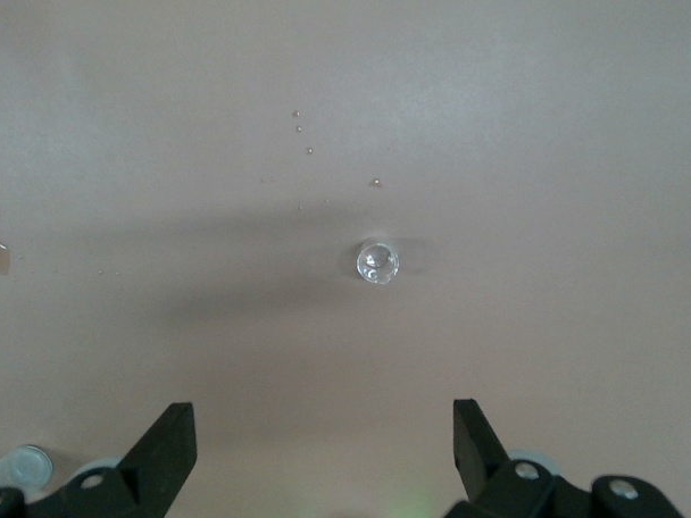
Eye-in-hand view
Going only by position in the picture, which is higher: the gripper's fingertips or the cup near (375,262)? The cup near (375,262)
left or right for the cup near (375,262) Right
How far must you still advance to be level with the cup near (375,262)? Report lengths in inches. 17.2 inches
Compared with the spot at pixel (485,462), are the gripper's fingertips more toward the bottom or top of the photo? Top
